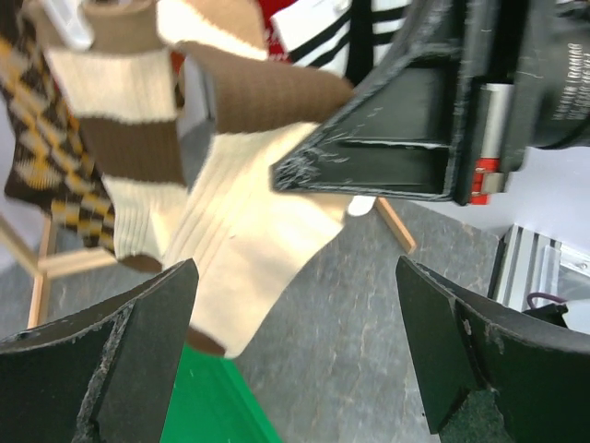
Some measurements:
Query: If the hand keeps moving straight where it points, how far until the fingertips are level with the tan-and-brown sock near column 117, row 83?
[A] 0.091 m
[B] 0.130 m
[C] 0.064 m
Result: [B]
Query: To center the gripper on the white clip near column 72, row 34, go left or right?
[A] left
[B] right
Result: [A]
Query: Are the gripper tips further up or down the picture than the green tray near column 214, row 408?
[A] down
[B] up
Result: [B]
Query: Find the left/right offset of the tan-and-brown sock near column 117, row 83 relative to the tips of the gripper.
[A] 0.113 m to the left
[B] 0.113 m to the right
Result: [A]
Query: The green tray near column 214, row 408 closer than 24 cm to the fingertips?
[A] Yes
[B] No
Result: [B]
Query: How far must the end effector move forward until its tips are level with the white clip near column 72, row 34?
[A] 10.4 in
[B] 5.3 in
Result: [B]
